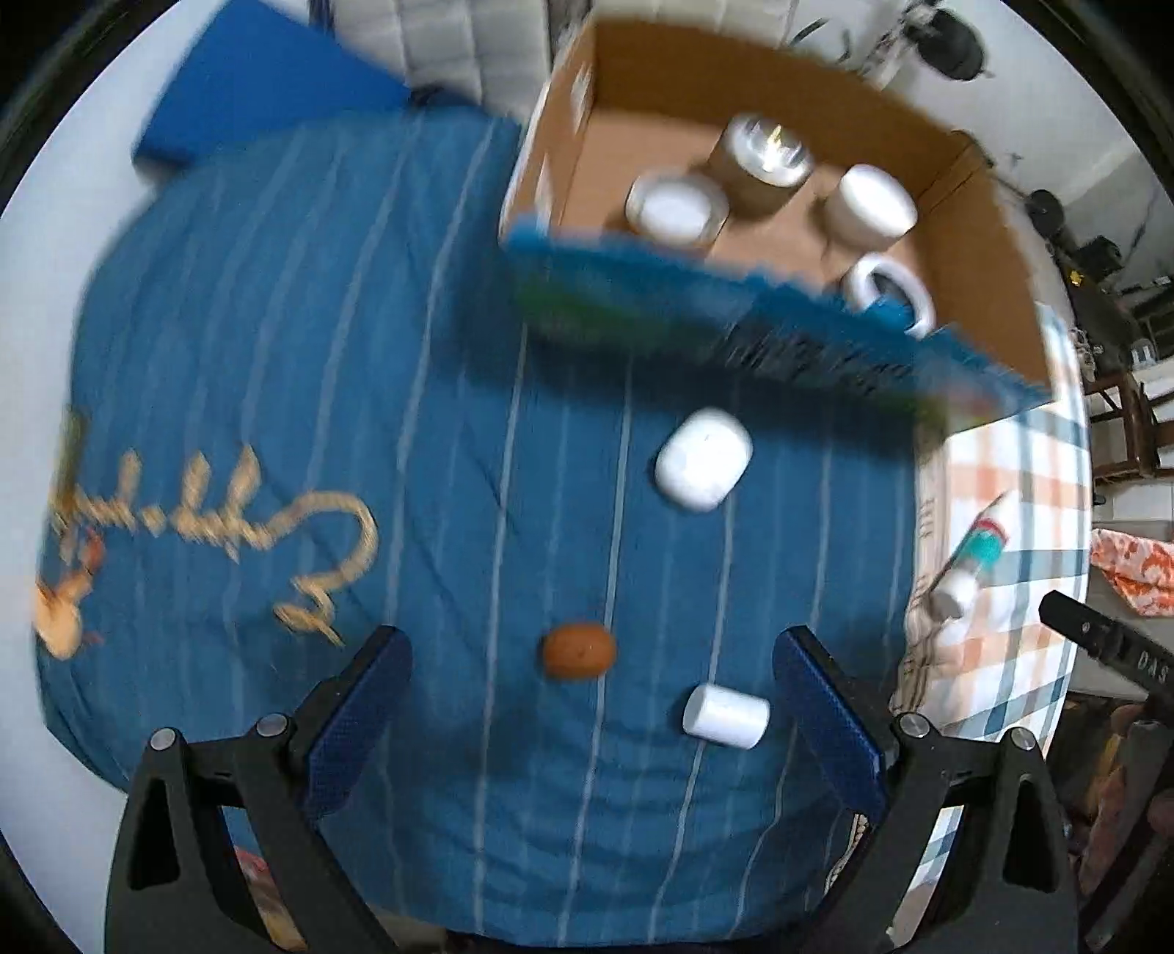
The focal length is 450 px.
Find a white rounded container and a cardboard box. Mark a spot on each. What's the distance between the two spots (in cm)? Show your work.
White rounded container: at (704, 459), depth ≈ 25.4 cm
Cardboard box: at (557, 124), depth ≈ 20.9 cm
Difference across the image ≈ 22.6 cm
Depth difference = 25.4 - 20.9 = 4.5 cm
Total distance = sqrt(difference across the image^2 + depth difference^2) = sqrt(22.6^2 + 4.5^2) = 23.0 cm
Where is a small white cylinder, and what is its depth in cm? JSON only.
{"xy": [726, 716], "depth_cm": 23.5}
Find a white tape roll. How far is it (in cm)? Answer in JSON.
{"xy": [888, 290], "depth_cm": 24.1}
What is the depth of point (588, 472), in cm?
26.6
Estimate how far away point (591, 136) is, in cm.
28.6
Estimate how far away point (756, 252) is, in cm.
28.1
